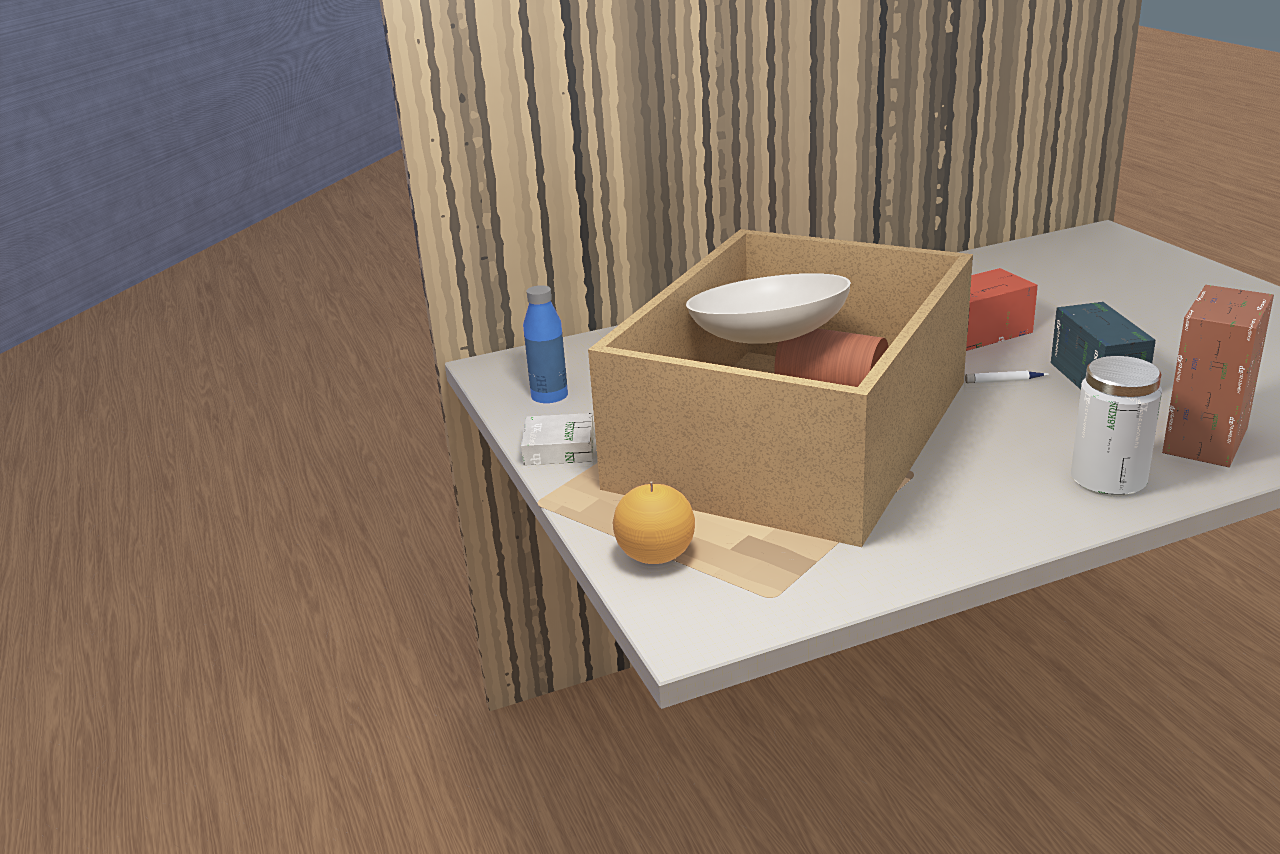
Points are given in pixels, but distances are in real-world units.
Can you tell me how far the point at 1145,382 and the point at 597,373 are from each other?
552 millimetres

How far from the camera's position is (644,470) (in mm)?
1299

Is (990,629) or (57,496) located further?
(57,496)

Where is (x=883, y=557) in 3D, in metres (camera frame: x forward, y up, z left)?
(1.195, -0.129, -0.240)

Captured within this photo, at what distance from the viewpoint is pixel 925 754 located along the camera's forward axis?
181.2 cm

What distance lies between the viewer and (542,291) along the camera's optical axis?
1.49m

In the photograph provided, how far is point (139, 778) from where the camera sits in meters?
1.86

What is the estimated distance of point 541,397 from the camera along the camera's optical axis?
5.043 ft

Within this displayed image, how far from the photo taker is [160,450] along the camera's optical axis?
2.83 meters

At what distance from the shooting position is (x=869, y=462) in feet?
3.88

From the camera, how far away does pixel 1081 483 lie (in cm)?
127.9

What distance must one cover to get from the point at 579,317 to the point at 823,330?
0.43 meters

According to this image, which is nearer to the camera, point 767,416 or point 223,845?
point 767,416

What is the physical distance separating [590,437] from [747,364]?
0.30 meters

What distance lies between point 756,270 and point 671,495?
1.600 ft

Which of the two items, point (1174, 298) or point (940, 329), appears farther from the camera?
point (1174, 298)

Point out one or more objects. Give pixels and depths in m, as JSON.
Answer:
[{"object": "bowl", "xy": [769, 299], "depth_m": 1.467}, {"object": "box", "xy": [558, 439], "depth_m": 1.395}]

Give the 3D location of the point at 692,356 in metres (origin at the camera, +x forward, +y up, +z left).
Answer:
(1.471, 0.086, -0.064)
